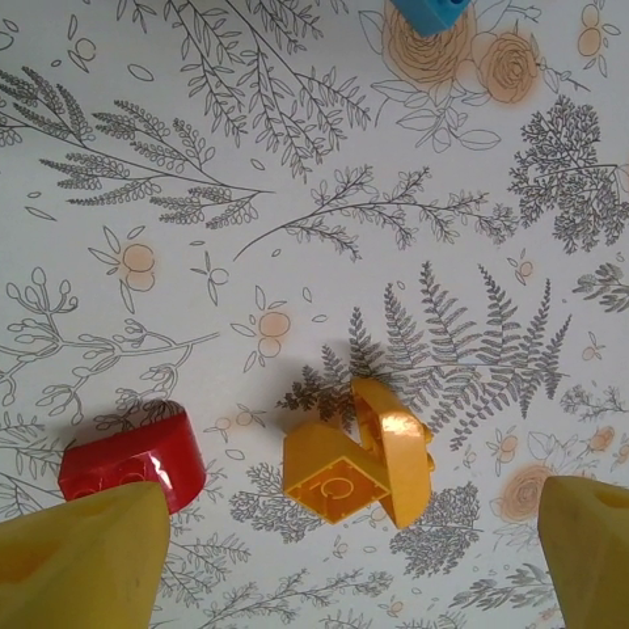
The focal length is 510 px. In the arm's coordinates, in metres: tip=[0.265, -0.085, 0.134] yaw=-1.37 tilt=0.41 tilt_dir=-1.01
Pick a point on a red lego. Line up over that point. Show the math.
Red lego: at (160, 452)
Where the gripper would land: (232, 316)
Error right in the picture ≈ -0.033 m
Error up in the picture ≈ -0.044 m
Picture right, in the arm's axes = (cos(yaw), sin(yaw)) = (cos(-1.37), sin(-1.37)) = (0.199, -0.980)
Picture up, in the arm's axes = (-sin(yaw), cos(yaw)) = (0.980, 0.199)
Move = error right × picture right + error up × picture up = -0.033 × (0.199, -0.980) + (-0.044) × (0.980, 0.199) = (-0.050, 0.024) m
Goal = tip + move = (0.265, -0.085) + (-0.050, 0.024) = (0.215, -0.061) m
Distance to move = √((-0.050)² + 0.024²) = 0.055 m
Lined up before the move (within 0.02 m)? 0.055 ≥ 0.02, so no
